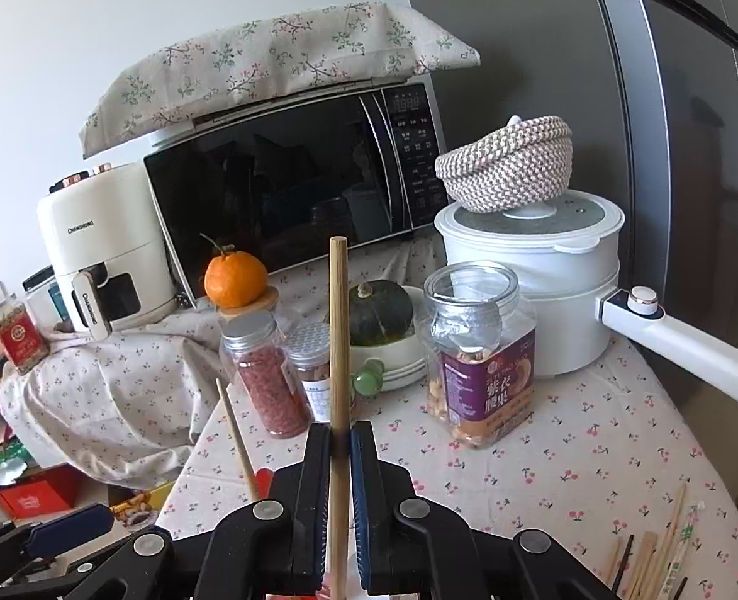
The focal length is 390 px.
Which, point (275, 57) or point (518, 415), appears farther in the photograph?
point (275, 57)

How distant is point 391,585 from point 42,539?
0.188 m

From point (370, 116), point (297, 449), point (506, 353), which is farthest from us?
point (370, 116)

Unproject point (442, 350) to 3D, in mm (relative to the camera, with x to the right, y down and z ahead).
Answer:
(65, 44, 336)

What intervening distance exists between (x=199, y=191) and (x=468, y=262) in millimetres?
383

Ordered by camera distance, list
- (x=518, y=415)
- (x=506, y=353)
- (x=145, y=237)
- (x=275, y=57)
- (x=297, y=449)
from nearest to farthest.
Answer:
1. (x=506, y=353)
2. (x=518, y=415)
3. (x=297, y=449)
4. (x=275, y=57)
5. (x=145, y=237)

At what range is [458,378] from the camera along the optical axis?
1.085 ft

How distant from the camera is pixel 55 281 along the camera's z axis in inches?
23.15

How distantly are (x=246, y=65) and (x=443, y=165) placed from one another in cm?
30.0

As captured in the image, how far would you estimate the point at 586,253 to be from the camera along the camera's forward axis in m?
0.336

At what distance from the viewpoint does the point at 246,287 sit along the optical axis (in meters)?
0.463

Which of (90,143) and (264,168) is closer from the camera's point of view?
(90,143)

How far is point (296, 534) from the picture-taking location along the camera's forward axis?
6.7 cm

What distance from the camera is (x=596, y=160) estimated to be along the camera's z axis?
1.602 ft

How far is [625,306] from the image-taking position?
0.335m

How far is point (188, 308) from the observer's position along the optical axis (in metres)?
0.639

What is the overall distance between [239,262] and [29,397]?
1.708ft

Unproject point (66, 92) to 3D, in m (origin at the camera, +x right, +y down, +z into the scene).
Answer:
(-0.688, -0.513, 0.603)

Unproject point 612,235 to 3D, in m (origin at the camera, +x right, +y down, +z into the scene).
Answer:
(0.250, -0.071, 0.338)

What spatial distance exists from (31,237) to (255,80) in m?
0.720

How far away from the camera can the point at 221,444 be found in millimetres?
430

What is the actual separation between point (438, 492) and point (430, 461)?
0.130 feet

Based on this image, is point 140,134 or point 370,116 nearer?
point 140,134
